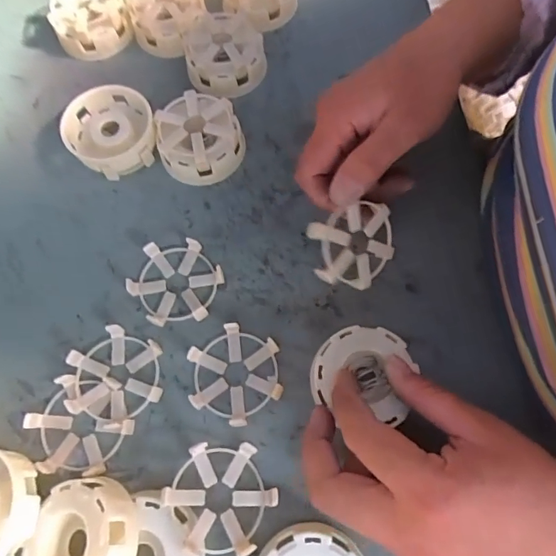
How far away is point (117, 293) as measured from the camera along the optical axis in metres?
0.311

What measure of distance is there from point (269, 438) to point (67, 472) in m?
0.129

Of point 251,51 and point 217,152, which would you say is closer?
point 217,152

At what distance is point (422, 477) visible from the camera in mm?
193

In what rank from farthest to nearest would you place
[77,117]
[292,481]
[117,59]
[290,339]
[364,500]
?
[117,59] → [77,117] → [290,339] → [292,481] → [364,500]

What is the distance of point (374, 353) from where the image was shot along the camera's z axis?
27.0 cm

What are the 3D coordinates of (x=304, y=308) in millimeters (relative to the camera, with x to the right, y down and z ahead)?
(19, 21, 303)

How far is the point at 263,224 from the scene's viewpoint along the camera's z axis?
0.325 meters

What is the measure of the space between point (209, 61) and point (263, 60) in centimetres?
4.5

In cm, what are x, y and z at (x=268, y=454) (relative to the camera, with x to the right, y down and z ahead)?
(-0.6, 11.1, 27.1)

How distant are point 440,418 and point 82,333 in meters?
0.237

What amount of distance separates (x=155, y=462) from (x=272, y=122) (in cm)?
26.5

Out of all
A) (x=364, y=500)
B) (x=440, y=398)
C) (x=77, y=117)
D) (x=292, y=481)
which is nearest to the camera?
(x=364, y=500)

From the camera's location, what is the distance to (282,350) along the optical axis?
0.961ft

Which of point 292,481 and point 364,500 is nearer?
point 364,500

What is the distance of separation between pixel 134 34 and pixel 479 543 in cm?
44.4

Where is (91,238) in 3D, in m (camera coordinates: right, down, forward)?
(-0.141, -0.030, 0.325)

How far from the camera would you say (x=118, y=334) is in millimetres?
296

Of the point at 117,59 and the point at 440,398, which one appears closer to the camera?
the point at 440,398

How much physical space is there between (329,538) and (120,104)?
344 mm

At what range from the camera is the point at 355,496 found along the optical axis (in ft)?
0.697

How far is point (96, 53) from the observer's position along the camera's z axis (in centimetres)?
37.9

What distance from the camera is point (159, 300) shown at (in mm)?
308
